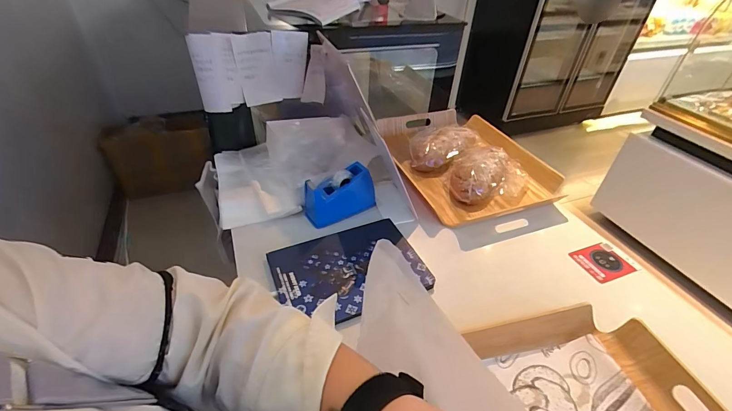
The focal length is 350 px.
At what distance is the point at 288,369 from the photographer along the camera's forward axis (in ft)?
0.756

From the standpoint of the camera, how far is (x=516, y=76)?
255.3cm

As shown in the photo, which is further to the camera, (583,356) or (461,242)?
(461,242)

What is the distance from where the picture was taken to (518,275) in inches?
23.80

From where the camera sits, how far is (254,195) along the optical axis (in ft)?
2.343

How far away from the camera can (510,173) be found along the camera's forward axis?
786 mm

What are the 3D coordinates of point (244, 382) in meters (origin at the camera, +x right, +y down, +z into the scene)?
(-0.083, 0.121, 0.239)

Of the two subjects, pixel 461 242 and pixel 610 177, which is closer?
pixel 461 242

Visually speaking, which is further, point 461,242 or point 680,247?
point 680,247

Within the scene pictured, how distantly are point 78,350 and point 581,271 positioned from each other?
692mm

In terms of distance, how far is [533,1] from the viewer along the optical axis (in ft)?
7.302

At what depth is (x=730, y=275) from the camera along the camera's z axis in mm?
1676

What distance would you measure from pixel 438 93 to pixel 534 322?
727 mm

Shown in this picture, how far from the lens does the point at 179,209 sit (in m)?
2.029

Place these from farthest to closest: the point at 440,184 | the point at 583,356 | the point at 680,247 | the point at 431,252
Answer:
1. the point at 680,247
2. the point at 440,184
3. the point at 431,252
4. the point at 583,356

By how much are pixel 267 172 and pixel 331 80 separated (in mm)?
282

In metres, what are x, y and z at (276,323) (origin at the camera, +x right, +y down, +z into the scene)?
(-0.067, 0.087, 0.258)

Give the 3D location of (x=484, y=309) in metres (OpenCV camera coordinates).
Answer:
(0.187, 0.164, 0.550)

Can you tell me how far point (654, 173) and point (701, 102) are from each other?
15.67 inches

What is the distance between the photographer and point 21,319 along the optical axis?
176mm

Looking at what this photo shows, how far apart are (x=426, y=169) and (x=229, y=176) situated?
17.65 inches

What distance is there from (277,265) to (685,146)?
2.036 m

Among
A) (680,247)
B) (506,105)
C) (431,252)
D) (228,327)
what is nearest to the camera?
(228,327)
